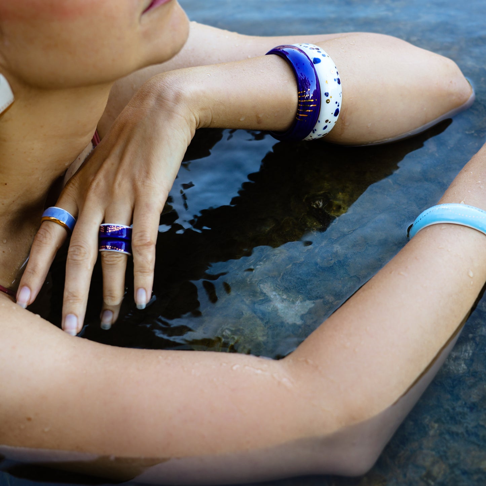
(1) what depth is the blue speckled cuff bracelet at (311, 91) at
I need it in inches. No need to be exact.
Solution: Around 23 inches.
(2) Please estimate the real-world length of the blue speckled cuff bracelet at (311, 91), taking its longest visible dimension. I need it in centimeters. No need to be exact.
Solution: That's around 8 centimeters.
